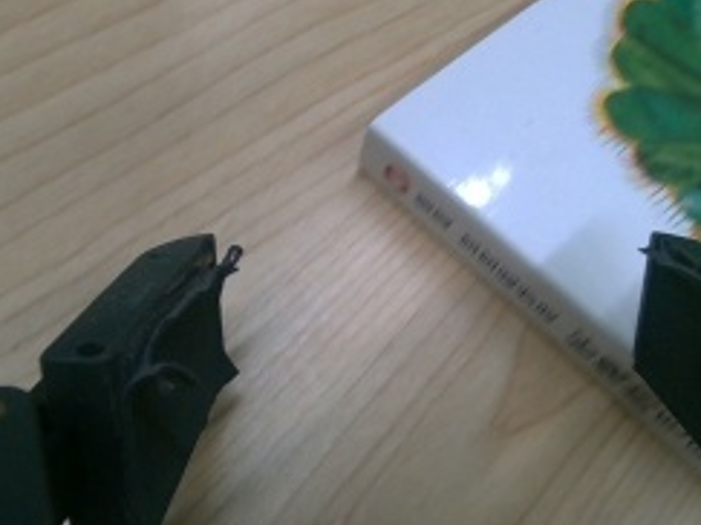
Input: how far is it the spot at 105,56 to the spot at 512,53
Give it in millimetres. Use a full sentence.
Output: Measured point to point, the spot at 105,56 and the spot at 512,53 are 89 mm apart.
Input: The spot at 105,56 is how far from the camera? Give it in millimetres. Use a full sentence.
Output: Judging by eye, the spot at 105,56 is 138 mm from the camera.
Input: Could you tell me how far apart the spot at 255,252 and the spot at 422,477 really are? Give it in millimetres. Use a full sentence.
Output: The distance of the spot at 255,252 from the spot at 422,477 is about 52 mm.
